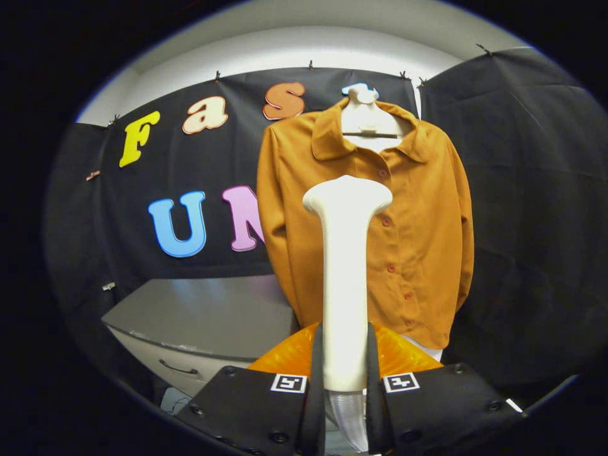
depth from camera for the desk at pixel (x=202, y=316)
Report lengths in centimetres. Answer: 33.5
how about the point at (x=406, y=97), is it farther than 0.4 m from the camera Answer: yep
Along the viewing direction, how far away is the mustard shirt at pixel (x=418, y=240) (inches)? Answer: 13.5
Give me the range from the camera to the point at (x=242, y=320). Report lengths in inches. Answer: 12.6
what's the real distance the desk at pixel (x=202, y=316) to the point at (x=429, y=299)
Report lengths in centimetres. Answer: 45.7
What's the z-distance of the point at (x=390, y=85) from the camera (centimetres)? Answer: 85.6
